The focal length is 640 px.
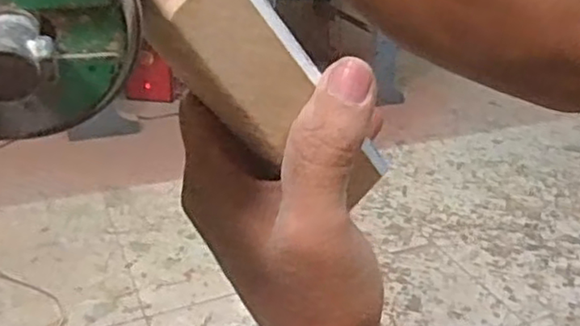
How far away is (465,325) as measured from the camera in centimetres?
149.4

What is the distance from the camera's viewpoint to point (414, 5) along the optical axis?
0.27 m

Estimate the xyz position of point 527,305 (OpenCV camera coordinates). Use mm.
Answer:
(590, 354, 1545)

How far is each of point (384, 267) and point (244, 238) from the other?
4.780ft

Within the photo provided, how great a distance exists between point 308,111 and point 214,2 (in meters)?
0.05

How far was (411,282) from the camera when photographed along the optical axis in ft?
5.34

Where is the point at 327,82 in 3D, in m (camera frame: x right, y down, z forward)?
(0.014, -0.028, 0.224)

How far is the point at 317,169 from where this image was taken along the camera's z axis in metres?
0.22

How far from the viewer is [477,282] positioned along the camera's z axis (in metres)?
1.64

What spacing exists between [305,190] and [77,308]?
148.0 centimetres

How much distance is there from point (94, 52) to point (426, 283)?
154.6 cm

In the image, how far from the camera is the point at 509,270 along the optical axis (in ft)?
5.49

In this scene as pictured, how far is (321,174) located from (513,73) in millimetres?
133

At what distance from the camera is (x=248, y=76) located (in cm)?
21.8

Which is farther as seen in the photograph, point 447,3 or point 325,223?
point 447,3

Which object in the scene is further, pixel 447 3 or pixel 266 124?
pixel 447 3

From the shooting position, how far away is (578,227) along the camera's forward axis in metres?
1.87

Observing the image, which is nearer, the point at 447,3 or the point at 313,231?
the point at 313,231

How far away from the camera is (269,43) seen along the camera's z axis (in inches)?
8.65

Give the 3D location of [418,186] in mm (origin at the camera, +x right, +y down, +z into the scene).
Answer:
(434, 79, 2105)

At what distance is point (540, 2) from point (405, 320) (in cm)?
131.4
